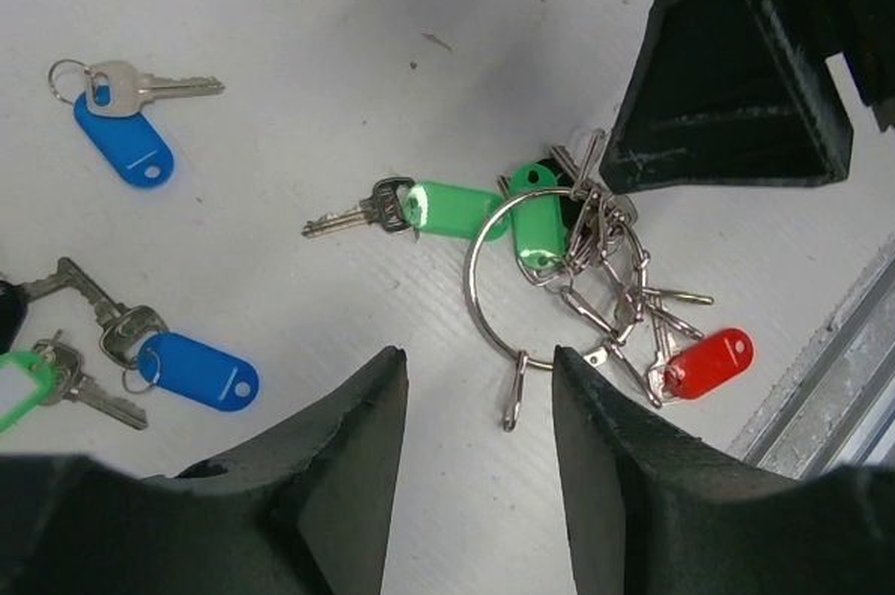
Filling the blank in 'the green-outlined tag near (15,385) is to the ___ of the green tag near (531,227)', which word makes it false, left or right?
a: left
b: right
b

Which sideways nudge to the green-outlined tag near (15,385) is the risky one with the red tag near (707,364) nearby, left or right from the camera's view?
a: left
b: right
b

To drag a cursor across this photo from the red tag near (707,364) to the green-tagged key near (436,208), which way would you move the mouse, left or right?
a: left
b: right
a

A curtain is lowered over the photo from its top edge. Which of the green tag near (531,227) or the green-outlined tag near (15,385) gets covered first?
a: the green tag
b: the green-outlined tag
a

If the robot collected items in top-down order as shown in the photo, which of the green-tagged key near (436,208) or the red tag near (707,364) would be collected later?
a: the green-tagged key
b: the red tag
b

